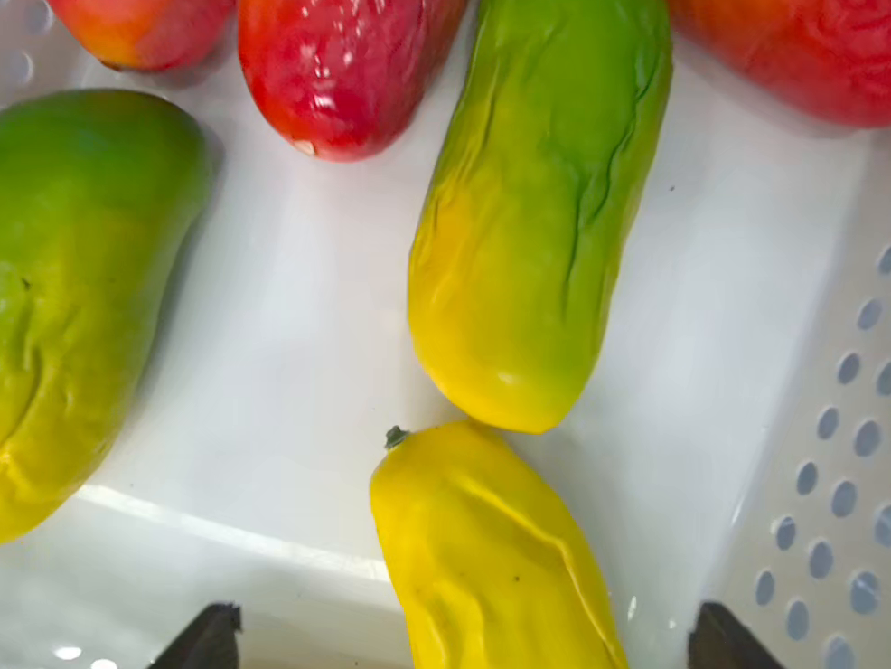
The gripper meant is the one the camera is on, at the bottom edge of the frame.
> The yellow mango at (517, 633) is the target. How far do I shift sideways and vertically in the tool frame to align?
Right by 12 mm, down by 48 mm.
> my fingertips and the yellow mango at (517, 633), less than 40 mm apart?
No.
